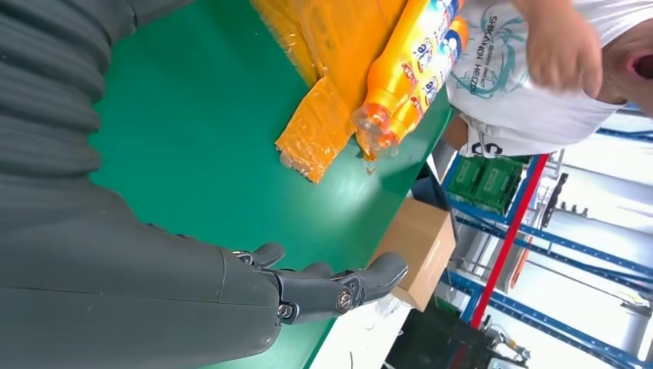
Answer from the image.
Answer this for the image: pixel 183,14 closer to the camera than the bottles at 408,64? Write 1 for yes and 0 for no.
1
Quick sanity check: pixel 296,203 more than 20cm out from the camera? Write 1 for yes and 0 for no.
1
